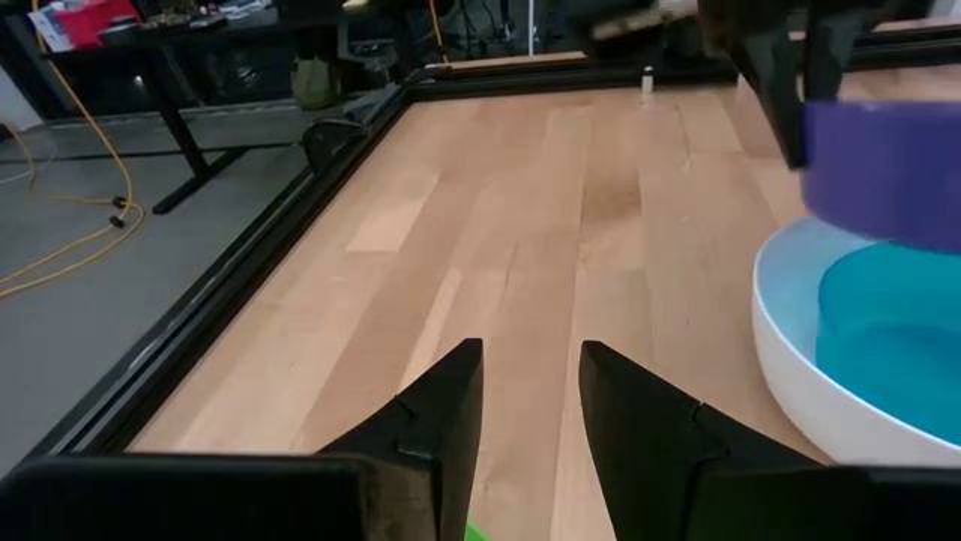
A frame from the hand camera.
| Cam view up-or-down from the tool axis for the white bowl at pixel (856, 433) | Down. |
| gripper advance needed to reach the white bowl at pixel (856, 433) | 52mm. |
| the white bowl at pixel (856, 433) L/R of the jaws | Right. |
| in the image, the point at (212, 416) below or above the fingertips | Below. |
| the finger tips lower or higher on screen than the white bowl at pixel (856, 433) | Higher. |
